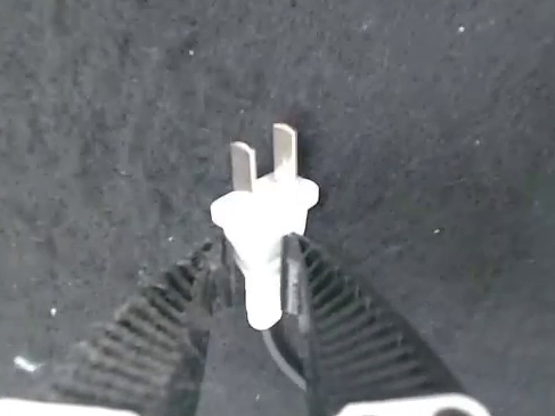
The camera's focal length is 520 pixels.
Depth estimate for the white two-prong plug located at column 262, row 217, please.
Estimated at 0.115m.
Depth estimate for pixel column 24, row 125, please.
Estimated at 0.120m.
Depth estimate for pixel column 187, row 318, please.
Estimated at 0.098m.
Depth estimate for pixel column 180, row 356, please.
Estimated at 0.090m.
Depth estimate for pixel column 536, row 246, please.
Estimated at 0.131m.
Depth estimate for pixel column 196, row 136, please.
Estimated at 0.120m.
